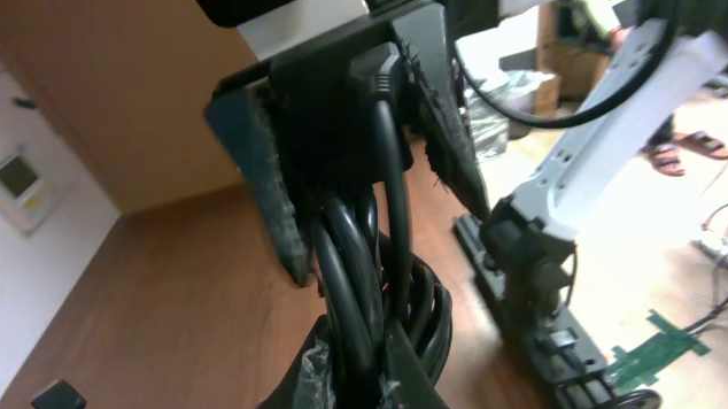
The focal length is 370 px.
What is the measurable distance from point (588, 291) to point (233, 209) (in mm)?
1330

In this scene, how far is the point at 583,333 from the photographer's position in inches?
16.22

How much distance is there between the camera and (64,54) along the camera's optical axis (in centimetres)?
72.2

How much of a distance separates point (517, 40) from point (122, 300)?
2.31 m

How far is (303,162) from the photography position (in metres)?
0.17

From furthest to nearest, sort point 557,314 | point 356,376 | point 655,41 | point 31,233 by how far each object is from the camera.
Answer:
point 31,233 → point 557,314 → point 655,41 → point 356,376

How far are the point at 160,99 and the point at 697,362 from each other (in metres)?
1.69

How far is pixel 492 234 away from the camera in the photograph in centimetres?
39.5

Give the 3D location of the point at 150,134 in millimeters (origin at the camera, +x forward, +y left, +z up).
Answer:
(836, 478, 156)

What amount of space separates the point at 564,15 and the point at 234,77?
2543 millimetres

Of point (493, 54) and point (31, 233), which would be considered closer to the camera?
point (31, 233)

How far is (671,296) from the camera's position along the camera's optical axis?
4.378 feet

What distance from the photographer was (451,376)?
43.7cm

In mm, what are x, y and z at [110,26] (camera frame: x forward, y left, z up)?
(705, 481, 338)

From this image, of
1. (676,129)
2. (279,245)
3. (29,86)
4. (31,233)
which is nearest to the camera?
(279,245)

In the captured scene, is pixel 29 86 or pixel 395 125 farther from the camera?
pixel 29 86

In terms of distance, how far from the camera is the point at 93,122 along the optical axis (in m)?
0.80

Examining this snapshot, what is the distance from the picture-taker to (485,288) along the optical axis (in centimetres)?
52.2

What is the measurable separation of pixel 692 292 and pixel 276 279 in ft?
5.00

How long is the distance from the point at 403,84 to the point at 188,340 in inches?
22.69

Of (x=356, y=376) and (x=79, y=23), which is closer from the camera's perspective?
(x=356, y=376)

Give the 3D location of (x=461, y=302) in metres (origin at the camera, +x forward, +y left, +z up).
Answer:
(0.515, -0.135, -0.136)

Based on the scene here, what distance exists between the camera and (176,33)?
0.73m
